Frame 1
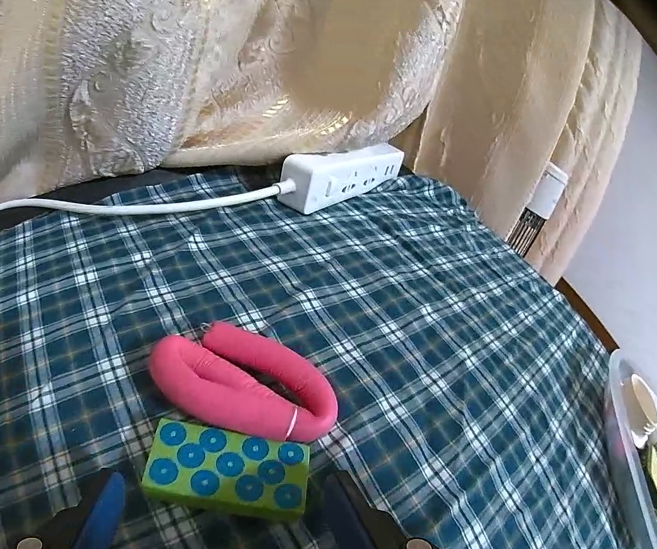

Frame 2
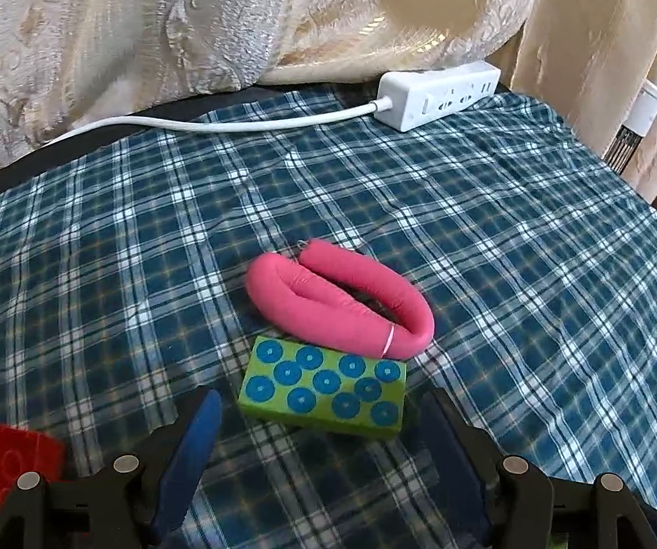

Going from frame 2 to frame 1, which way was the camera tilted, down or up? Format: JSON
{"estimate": "up"}
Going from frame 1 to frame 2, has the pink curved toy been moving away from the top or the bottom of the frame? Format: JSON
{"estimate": "the bottom"}
